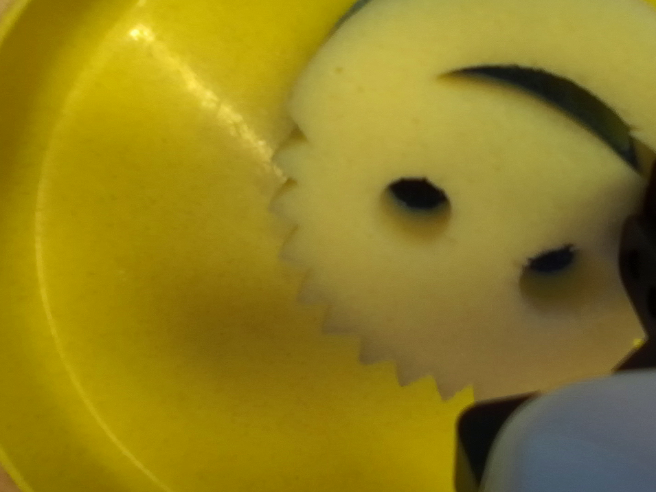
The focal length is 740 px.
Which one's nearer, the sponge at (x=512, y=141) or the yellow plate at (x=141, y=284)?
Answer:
The sponge
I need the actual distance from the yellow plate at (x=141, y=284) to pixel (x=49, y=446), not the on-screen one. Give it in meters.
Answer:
0.055 meters
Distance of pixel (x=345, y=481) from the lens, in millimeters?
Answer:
237 millimeters
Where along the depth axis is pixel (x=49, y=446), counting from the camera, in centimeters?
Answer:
22.0 centimeters
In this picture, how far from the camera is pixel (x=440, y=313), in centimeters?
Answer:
16.8 centimeters
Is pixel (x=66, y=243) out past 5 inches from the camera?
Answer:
Yep
